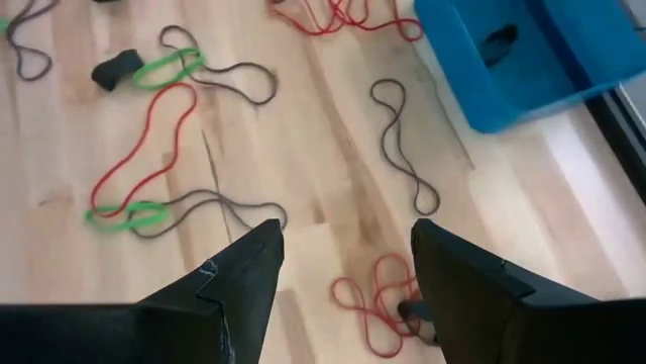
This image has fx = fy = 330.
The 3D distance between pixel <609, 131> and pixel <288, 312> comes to 33.1 cm.
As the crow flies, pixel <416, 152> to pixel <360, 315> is 15.3 cm.
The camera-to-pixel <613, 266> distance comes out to 27.5 cm.
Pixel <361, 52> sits 33.4 cm from the camera.
